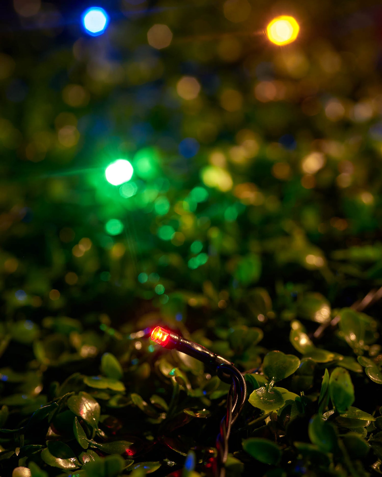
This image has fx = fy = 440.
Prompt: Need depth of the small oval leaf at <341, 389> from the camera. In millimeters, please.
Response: Roughly 114 millimeters.

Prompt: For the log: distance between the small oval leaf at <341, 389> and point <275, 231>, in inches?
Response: Estimated: 2.7 inches.

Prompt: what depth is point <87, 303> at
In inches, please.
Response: Estimated at 6.3 inches.

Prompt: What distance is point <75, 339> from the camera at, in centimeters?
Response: I'd say 14.3 centimeters.

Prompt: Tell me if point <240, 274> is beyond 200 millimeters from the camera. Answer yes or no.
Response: No

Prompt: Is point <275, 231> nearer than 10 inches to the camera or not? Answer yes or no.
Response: Yes

